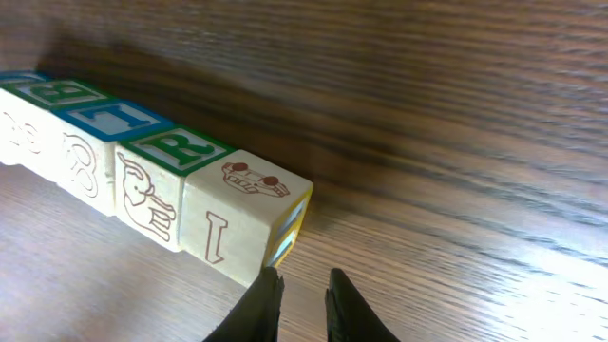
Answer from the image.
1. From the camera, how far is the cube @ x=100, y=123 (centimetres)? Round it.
10 centimeters, roughly.
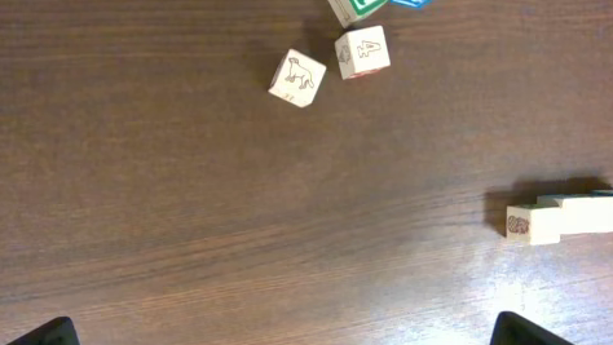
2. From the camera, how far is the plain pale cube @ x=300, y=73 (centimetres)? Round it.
30 centimeters, roughly.
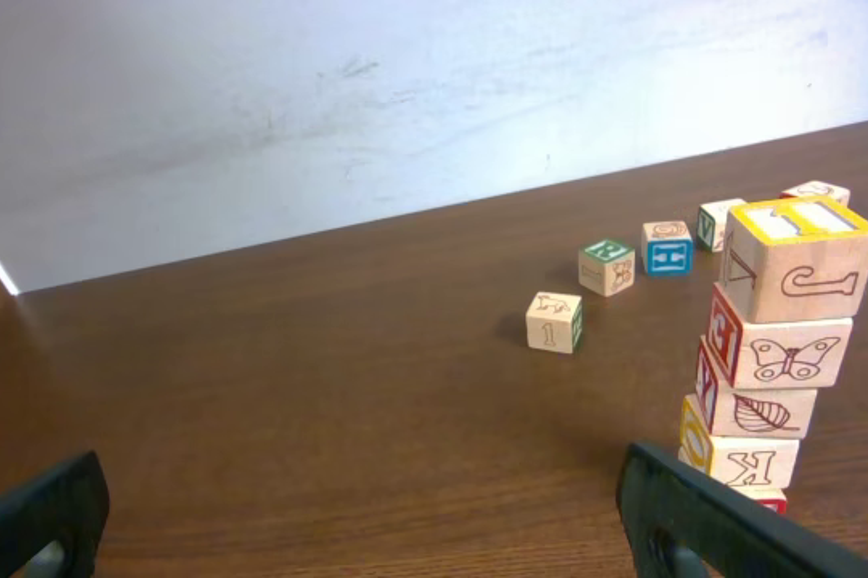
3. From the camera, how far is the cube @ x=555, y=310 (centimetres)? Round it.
35 centimeters, roughly.
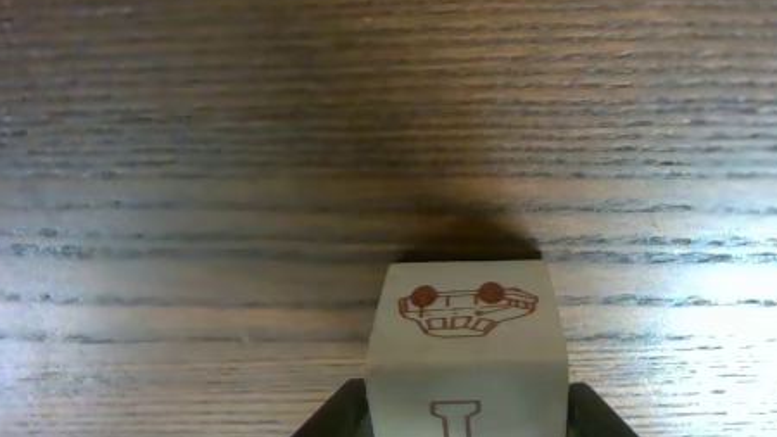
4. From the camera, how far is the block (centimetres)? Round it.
8 centimeters, roughly.
